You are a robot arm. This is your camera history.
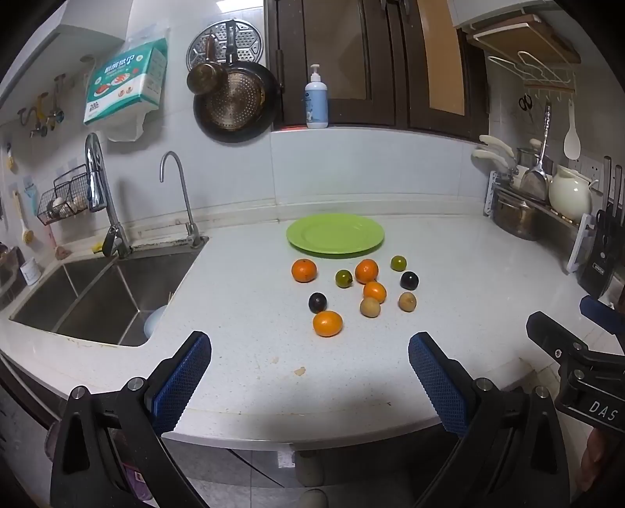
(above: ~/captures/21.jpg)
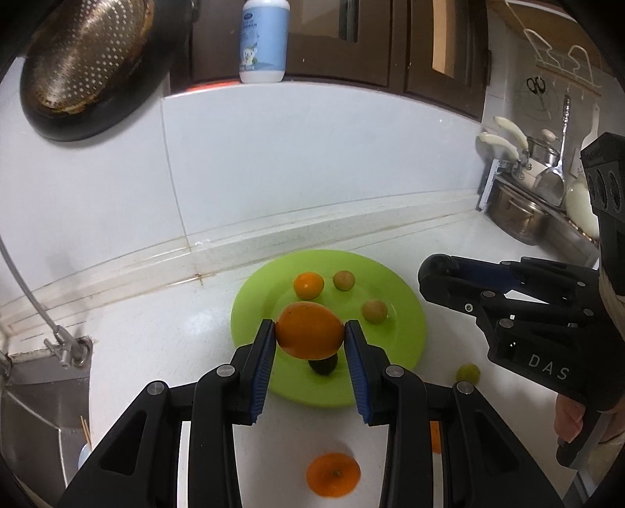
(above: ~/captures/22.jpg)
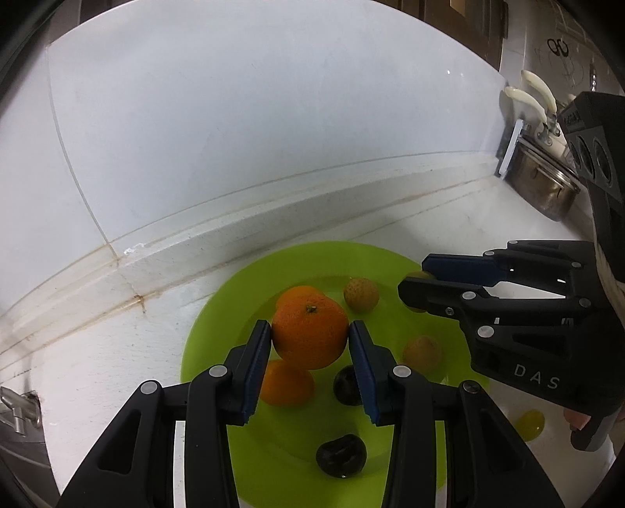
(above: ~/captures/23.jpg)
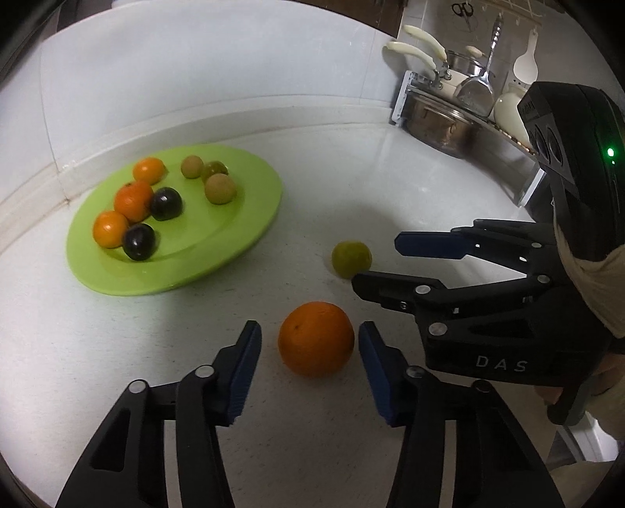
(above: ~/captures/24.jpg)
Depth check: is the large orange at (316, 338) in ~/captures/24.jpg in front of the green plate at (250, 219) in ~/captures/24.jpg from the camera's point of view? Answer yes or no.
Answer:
Yes.
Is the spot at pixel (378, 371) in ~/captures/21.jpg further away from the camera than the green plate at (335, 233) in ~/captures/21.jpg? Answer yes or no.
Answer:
No.
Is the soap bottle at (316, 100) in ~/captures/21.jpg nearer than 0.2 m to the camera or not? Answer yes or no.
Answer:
No.
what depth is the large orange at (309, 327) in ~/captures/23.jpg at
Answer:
Estimated at 0.108 m.
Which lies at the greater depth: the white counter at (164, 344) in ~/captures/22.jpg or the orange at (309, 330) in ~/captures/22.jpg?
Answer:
That's the white counter.
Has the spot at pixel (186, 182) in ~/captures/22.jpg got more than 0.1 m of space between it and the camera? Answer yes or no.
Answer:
Yes.
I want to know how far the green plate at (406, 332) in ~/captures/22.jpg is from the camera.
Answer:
Roughly 0.245 m from the viewpoint.
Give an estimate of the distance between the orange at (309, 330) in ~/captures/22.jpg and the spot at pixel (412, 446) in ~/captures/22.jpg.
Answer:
It comes to 0.071 m.
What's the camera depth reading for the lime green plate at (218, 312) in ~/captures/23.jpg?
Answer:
It's roughly 0.166 m from the lens.
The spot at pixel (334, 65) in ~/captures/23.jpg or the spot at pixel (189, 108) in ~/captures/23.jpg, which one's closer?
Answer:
The spot at pixel (189, 108) in ~/captures/23.jpg is in front.
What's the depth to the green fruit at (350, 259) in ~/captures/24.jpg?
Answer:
The depth is 0.165 m.
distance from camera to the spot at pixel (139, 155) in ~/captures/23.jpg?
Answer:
Roughly 0.127 m.
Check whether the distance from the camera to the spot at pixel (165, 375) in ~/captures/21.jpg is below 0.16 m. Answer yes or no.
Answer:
Yes.
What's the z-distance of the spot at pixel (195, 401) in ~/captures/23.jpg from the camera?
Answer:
About 0.060 m from the camera.
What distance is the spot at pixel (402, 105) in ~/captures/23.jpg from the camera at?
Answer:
Its depth is about 0.210 m.
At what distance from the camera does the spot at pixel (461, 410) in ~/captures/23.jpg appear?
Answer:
About 0.056 m from the camera.
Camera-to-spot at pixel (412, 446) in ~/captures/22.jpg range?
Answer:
The spot at pixel (412, 446) in ~/captures/22.jpg sits about 0.043 m away.
